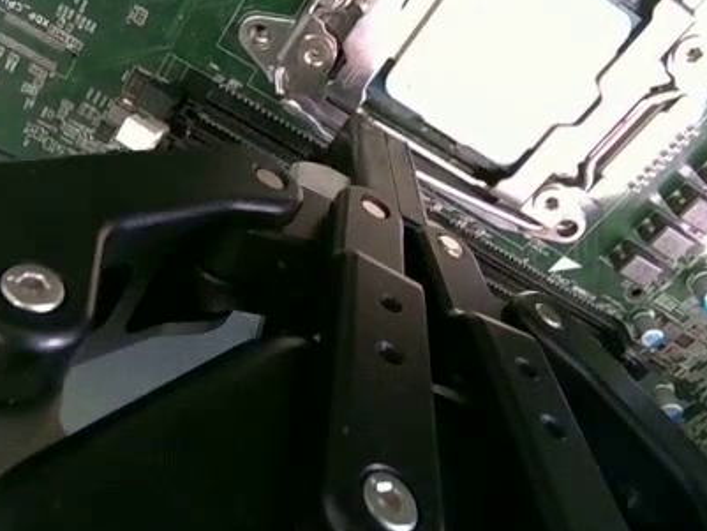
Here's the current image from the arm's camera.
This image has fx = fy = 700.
**What distance is there between pixel (242, 293) and the cpu at (515, 36)? Roughly is fine. Tell me briefly.**
Measured point to point, pixel (242, 293) and the cpu at (515, 36) are 0.08 m apart.

**Measure the straight-line distance from pixel (159, 422) to pixel (612, 387). Roughly is fine. Tell me briefly.**
distance from pixel (159, 422) to pixel (612, 387) is roughly 0.07 m

**Determine whether pixel (563, 4) is located at a distance greater than 0.29 m from the camera. Write 1 for yes and 0 for no.**
0

**In this picture, how far from the camera is the cpu at (515, 36)? Roughly is fine. Tell me briefly.**
The cpu at (515, 36) sits 0.15 m from the camera.

**Please determine how far apart pixel (41, 311) and pixel (385, 168) are. Roughly is fine. Tell me briefly.**
Straight-line distance, pixel (41, 311) to pixel (385, 168): 0.08 m.

**How much distance separates the camera from pixel (385, 168)? Roughly is fine. Tell me briefly.**
From the lens, pixel (385, 168) is about 0.14 m away.

**In the actual world, pixel (364, 67) is how far from pixel (563, 4)? Roughly is fine. Tell me briefly.**
The segment joining pixel (364, 67) and pixel (563, 4) has a length of 0.04 m.

**Give me the depth of pixel (41, 311). Roughly is fine. Tell me briefly.**
The camera sees pixel (41, 311) at a depth of 0.07 m.

